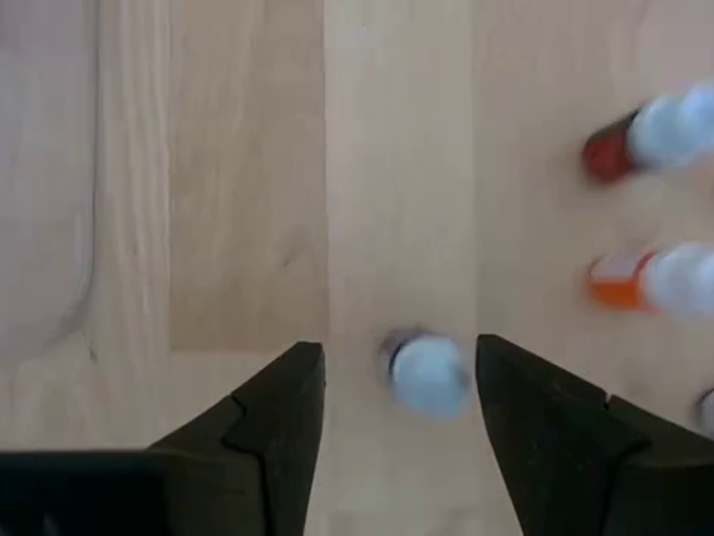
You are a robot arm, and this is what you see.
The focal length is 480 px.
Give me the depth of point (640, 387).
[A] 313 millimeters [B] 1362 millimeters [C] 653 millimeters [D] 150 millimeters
D
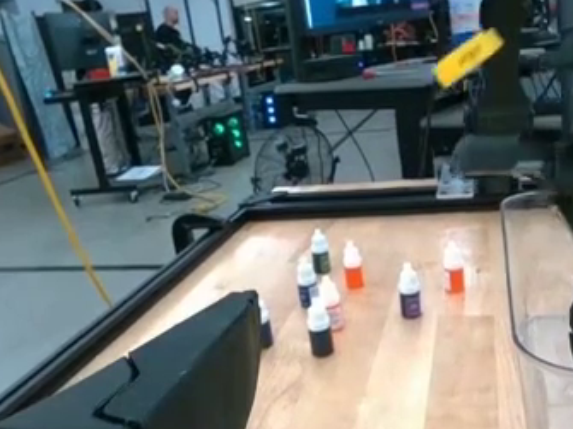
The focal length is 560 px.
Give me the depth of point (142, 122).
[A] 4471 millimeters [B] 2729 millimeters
A
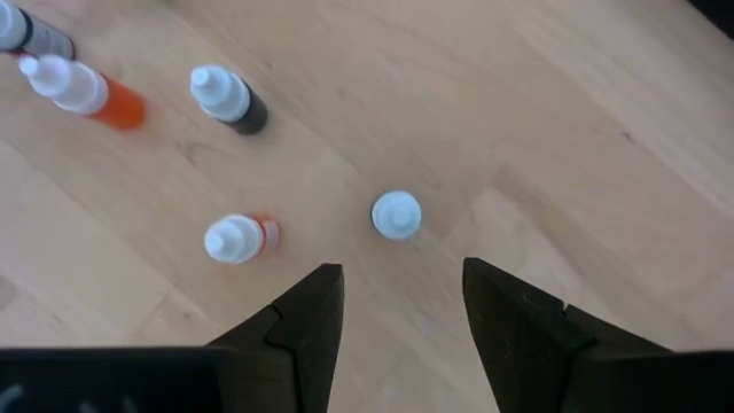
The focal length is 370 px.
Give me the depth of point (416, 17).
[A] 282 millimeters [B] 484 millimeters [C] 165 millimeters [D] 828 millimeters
C
